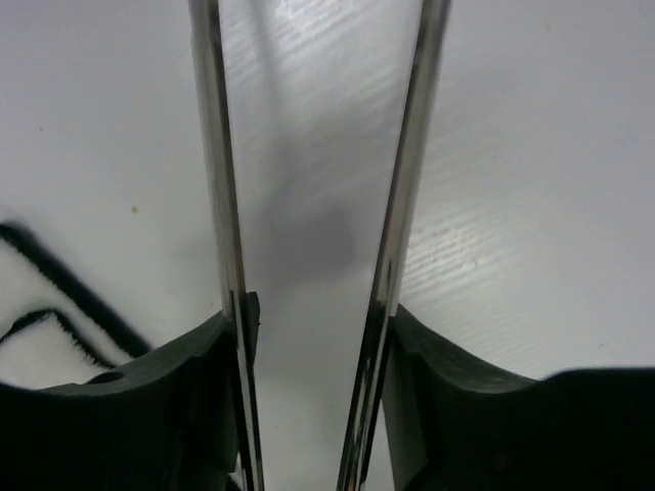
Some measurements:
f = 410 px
| nearer the camera, the point at [162, 456] or the point at [333, 261] | The point at [162, 456]. |
| lens-to-point at [188, 63] distance | 149 millimetres. |
| the point at [236, 61] z distance from camera | 148 millimetres. |
| lens-to-point at [159, 299] distance | 181 millimetres. |
| camera-to-point at [588, 421] distance | 32 millimetres. |
| the point at [333, 261] → the point at [588, 421] length | 146 millimetres. |
